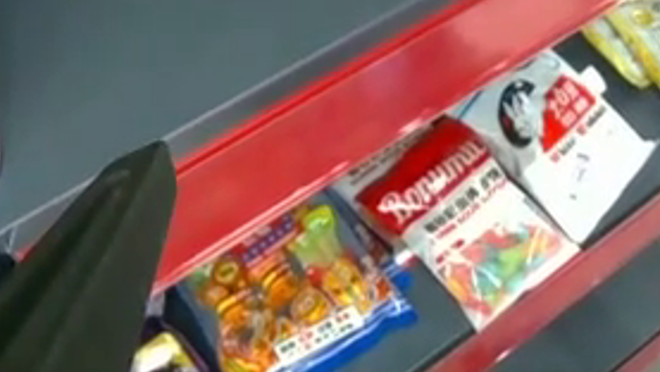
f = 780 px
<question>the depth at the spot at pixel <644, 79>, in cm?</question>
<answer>The spot at pixel <644, 79> is at a depth of 79.6 cm.</answer>
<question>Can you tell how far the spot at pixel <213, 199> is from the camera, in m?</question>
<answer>The distance between the lens and the spot at pixel <213, 199> is 0.299 m.</answer>
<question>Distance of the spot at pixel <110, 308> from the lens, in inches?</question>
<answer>From the lens, the spot at pixel <110, 308> is about 4.0 in away.</answer>
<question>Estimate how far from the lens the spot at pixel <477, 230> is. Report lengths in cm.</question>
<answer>The spot at pixel <477, 230> lies at roughly 69.9 cm from the camera.</answer>
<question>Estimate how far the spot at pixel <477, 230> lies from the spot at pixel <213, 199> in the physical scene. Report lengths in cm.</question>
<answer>The spot at pixel <213, 199> and the spot at pixel <477, 230> are 44.0 cm apart.</answer>
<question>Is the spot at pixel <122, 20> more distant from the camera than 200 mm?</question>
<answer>Yep</answer>
